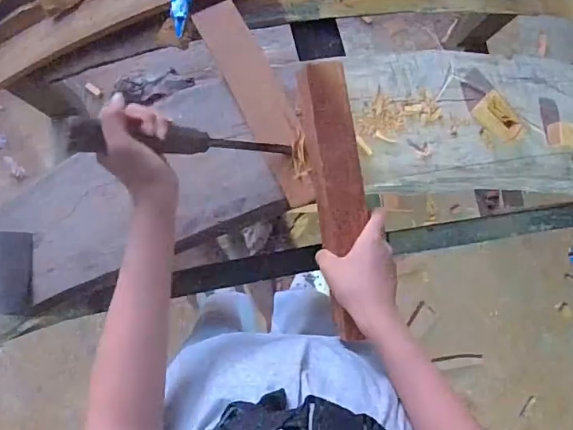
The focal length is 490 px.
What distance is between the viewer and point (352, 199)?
1.624 ft

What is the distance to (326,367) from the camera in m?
0.415

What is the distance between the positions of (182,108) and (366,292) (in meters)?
0.280

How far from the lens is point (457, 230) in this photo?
0.631 metres

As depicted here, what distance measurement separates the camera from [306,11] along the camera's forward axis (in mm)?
628

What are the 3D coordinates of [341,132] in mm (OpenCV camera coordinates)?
(56, -85, 491)

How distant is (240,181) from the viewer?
1.727 ft

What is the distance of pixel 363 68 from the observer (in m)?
0.567

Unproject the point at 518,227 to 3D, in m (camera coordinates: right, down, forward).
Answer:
(0.318, 0.004, 0.622)

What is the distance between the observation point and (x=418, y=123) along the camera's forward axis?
0.553m

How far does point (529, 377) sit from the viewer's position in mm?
1256

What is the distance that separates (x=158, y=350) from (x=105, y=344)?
44 mm

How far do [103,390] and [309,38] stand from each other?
0.530 meters

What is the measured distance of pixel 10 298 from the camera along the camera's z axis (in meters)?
0.502

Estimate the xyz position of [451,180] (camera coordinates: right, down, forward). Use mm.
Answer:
(194, -46, 559)
